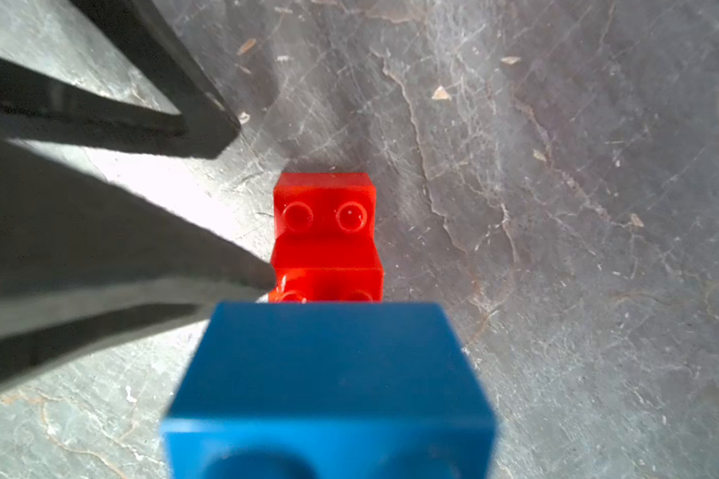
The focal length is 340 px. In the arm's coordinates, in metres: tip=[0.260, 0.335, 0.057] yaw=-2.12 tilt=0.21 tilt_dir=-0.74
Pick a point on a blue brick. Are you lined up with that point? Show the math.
Blue brick: at (345, 466)
Where the gripper would land: (320, 319)
Offset right in the picture ≈ 0.000 m
Offset up in the picture ≈ 0.040 m, ignoring height (the point only appears below the landing spot because of the viewpoint)
Picture right, in the arm's axes = (cos(yaw), sin(yaw)) = (cos(-2.12), sin(-2.12)) = (-0.522, -0.853)
Picture up, in the arm's axes = (-sin(yaw), cos(yaw)) = (0.853, -0.522)
Move = offset right × picture right + offset up × picture up = 0.000 × (-0.522, -0.853) + 0.040 × (0.853, -0.522) = (0.034, -0.021) m
Goal = tip + move = (0.260, 0.335) + (0.034, -0.021) = (0.294, 0.314) m
Distance to move = √(0.034² + (-0.021)²) = 0.040 m
Lined up (within 0.02 m)? 0.040 ≥ 0.02, so no
